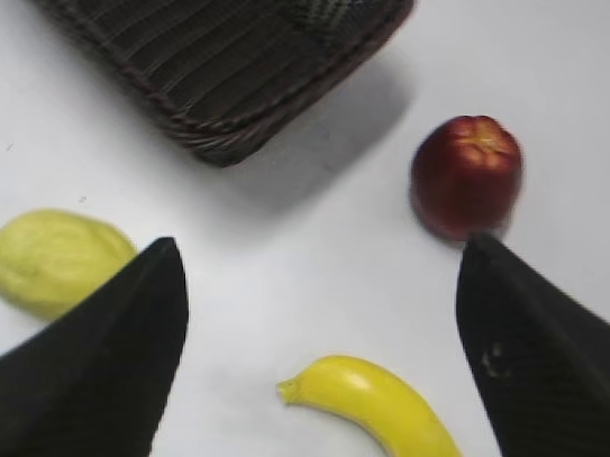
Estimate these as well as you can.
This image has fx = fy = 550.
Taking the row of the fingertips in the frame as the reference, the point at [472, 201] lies above it.
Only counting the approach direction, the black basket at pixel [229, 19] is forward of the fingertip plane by 12 in.
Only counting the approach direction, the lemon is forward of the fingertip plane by 6 in.
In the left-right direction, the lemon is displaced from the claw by 5 in left.
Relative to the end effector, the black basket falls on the left.
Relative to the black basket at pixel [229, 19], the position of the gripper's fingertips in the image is lower.
